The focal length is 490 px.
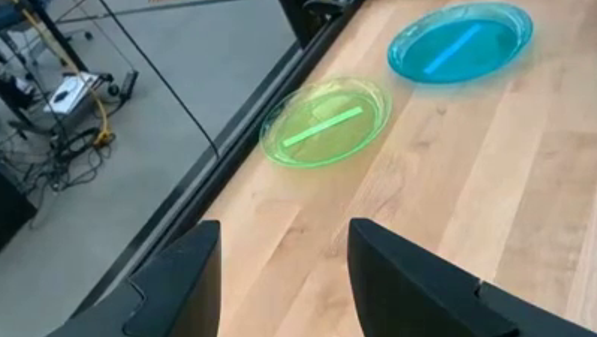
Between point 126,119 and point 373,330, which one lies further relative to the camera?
point 126,119

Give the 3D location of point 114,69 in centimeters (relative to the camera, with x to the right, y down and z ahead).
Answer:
(-133.9, -71.7, 337.2)

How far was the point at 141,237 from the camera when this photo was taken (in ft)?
6.569

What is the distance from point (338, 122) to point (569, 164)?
0.233 m

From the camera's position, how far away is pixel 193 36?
3.323 m

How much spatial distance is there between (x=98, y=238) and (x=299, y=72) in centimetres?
176.0

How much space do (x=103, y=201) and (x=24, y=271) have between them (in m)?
0.483

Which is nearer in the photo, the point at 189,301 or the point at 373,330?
the point at 189,301

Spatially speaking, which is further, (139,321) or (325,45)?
(325,45)

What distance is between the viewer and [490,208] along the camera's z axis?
0.423 m

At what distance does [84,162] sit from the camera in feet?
8.637

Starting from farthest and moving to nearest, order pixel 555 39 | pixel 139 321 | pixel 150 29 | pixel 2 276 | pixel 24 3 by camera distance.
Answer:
pixel 150 29
pixel 24 3
pixel 2 276
pixel 555 39
pixel 139 321

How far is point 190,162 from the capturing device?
2.273 m

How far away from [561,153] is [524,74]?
12.1cm

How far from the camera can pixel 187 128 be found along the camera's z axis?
2.500 meters

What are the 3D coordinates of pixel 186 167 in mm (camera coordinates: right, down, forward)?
(-538, -7, 2262)

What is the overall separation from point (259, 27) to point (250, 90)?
0.689m

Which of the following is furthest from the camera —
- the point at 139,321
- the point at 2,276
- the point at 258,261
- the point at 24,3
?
the point at 24,3

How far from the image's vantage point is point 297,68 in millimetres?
676

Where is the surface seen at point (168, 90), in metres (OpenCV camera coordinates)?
(-0.805, -0.477, 2.900)

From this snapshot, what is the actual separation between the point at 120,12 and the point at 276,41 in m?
2.162

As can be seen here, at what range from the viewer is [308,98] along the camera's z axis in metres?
0.626

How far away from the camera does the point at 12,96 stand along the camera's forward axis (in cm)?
283.9
